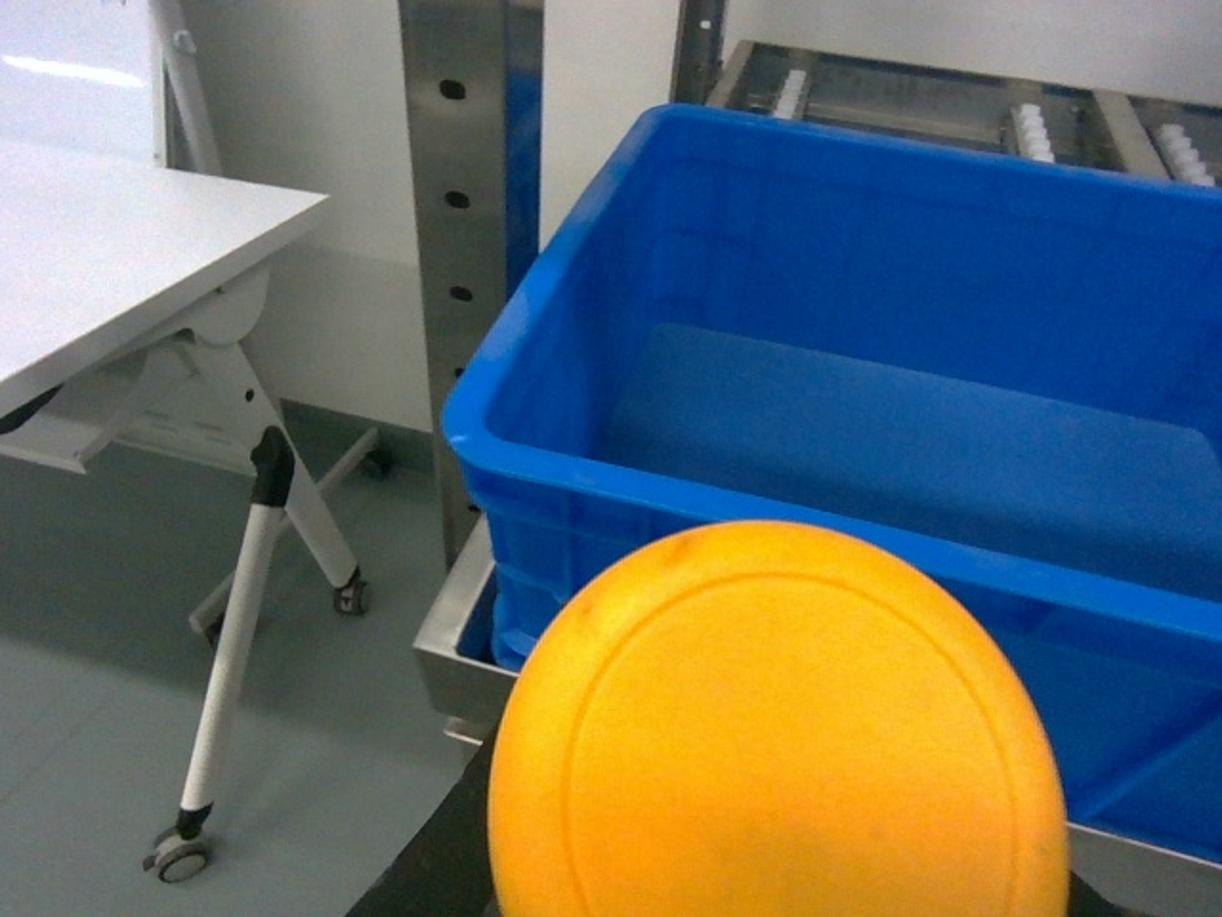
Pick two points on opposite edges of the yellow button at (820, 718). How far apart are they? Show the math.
True span ≈ 5.0 cm
Edges: (503, 718), (1039, 718)
Span in pixels = 1039 − 503 = 536 px
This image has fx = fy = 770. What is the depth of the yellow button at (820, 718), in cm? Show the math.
Depth = focal length × true span ÷ span in pixels = 770 × 5.0 ÷ 536 = 7.2 cm
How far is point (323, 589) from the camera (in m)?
1.36
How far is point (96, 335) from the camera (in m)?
0.66
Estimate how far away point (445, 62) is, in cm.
33.3
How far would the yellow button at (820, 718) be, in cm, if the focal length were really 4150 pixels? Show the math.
Depth = focal length × true span ÷ span in pixels = 4150 × 5.0 ÷ 536 = 38.7 cm
